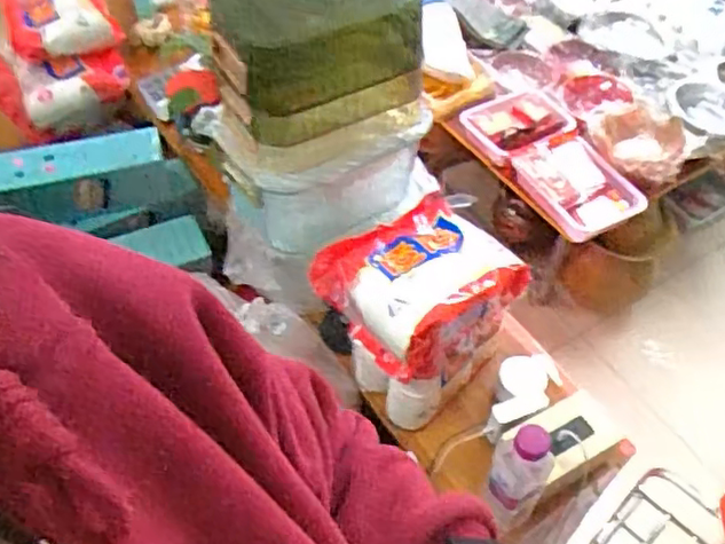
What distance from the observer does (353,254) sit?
931mm

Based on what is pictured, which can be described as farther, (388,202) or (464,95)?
(464,95)

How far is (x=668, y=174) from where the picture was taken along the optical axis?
1.977 meters

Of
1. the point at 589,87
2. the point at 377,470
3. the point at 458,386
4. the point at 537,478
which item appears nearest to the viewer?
the point at 377,470

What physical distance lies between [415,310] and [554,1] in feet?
6.607

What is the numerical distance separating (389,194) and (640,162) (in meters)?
1.145

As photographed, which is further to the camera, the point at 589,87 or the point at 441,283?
the point at 589,87

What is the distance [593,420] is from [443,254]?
1.009 ft

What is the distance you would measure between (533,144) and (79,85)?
3.947 ft

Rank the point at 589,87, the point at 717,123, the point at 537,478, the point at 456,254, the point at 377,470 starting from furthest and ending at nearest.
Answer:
the point at 589,87 → the point at 717,123 → the point at 456,254 → the point at 537,478 → the point at 377,470

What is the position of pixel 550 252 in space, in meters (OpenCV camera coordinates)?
(0.618, -0.064, 2.325)

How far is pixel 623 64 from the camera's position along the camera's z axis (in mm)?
2286

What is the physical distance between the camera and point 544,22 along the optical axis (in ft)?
8.219

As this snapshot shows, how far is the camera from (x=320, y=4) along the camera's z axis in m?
0.881

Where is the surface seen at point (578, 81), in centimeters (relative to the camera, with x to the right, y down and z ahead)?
(73.0, -63.9, 238.9)

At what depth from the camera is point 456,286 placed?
0.883 meters

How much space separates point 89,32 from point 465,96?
3.865 feet

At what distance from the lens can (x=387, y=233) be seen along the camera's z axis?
3.122 feet

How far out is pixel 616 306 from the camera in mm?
2293

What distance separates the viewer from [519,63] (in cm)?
247.1

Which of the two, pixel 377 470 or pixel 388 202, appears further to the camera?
pixel 388 202

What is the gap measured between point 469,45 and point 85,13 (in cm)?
142.4

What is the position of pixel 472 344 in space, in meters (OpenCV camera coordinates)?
(0.150, 0.098, 0.965)
